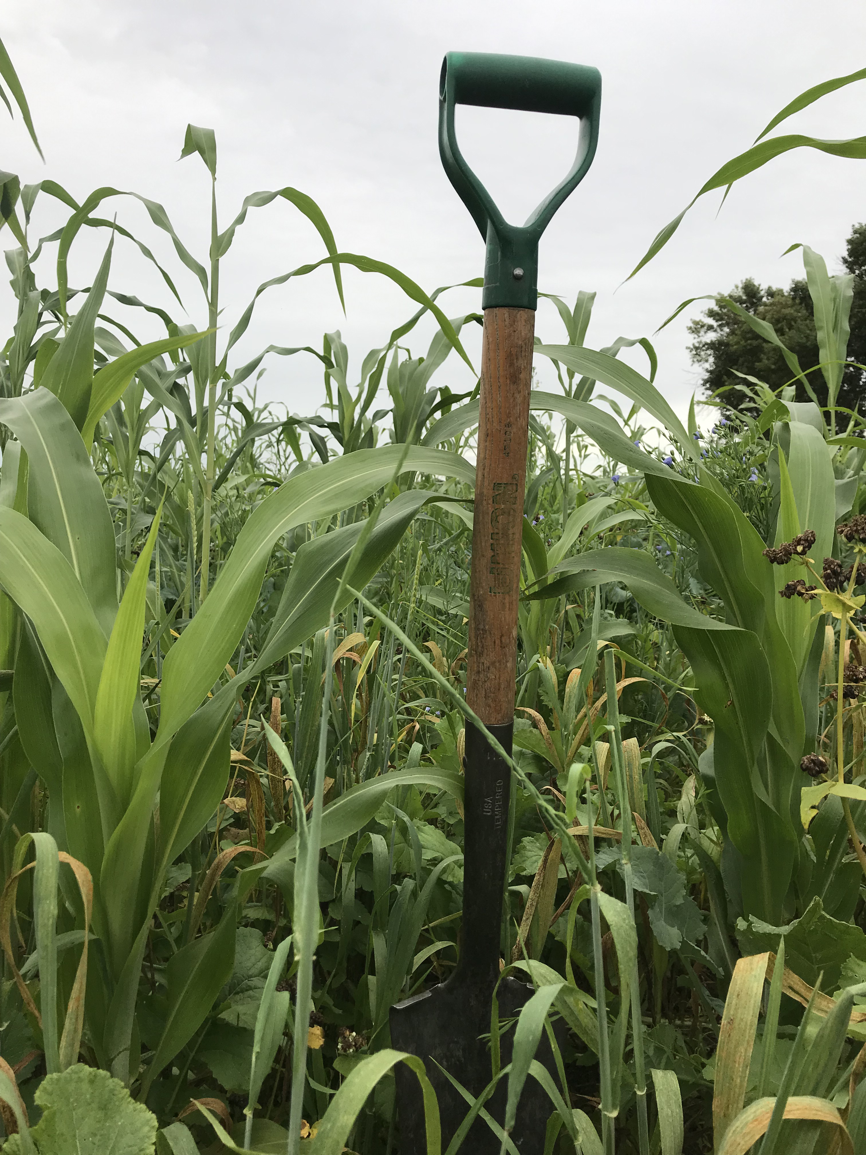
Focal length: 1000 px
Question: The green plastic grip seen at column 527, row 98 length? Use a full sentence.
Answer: At full length, the green plastic grip seen at column 527, row 98 measures close to 186 millimeters.

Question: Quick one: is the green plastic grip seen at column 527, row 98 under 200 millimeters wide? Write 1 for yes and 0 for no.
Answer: 1

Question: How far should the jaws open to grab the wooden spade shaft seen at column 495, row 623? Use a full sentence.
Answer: The real width of the wooden spade shaft seen at column 495, row 623 is roughly 32 millimeters.

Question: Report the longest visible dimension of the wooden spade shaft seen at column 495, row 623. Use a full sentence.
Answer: Physically, the wooden spade shaft seen at column 495, row 623 is about 511 millimeters in length.

